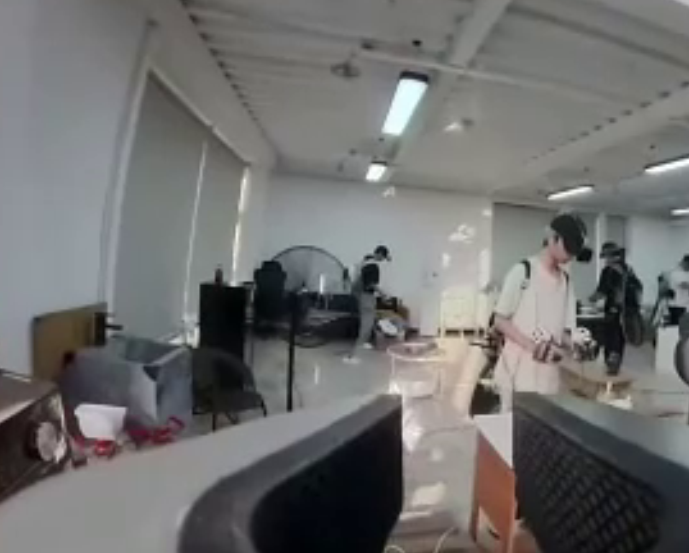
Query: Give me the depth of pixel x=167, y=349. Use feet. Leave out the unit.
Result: 7.4
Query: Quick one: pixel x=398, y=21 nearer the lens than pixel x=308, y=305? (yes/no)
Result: Yes
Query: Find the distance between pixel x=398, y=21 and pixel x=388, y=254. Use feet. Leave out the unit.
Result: 11.8
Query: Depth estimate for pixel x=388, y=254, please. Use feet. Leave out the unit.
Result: 17.9
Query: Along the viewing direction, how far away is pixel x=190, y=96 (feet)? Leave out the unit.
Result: 10.6
